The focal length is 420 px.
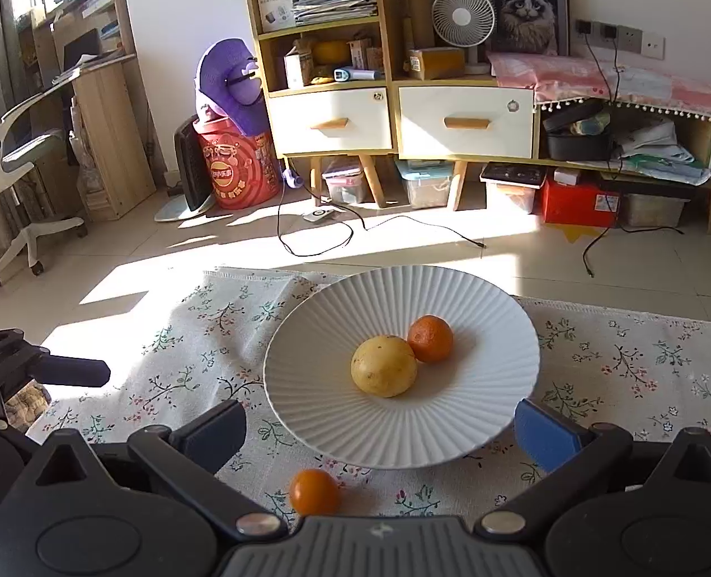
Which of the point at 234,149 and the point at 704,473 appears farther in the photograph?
the point at 234,149

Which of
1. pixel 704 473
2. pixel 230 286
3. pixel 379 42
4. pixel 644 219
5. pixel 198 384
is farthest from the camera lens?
pixel 379 42

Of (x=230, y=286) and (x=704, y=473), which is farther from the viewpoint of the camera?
(x=230, y=286)

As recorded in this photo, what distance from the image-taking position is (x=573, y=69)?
0.877 m

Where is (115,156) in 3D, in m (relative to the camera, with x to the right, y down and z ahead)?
(-1.079, -0.596, 1.577)

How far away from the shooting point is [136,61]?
1463 millimetres

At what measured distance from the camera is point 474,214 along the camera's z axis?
119.3 centimetres

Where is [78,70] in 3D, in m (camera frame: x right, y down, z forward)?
(-1.117, -0.876, 1.216)

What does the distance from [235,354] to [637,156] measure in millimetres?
1099

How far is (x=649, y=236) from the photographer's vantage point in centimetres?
100.2

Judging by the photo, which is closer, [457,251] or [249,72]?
[457,251]

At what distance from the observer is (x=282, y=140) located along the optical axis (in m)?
1.215

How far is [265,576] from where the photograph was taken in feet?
0.143

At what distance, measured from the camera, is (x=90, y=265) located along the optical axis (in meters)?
1.345

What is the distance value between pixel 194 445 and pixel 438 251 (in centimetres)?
100.8

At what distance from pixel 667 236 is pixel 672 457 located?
1.280m

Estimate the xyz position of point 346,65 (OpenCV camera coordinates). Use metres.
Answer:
(-0.035, -0.685, 1.148)

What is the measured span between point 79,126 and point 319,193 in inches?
43.94

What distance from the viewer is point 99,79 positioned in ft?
4.527

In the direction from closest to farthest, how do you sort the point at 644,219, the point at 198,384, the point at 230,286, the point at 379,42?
the point at 198,384
the point at 230,286
the point at 644,219
the point at 379,42

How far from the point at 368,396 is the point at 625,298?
79.8cm

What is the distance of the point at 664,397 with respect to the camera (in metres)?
0.266

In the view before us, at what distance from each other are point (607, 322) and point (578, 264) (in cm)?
68.5
